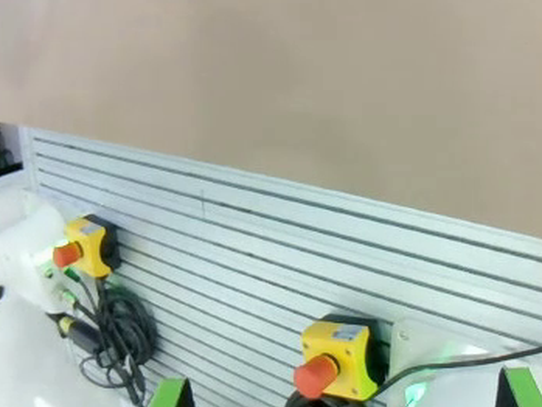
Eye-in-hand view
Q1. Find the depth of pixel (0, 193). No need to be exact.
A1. ~125 centimetres

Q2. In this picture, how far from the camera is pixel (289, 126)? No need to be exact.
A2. ~44 centimetres

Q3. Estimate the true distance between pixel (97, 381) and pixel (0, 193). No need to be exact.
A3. ~50 centimetres

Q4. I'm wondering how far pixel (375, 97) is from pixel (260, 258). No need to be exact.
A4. ~37 centimetres

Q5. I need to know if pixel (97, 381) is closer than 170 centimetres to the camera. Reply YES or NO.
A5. YES

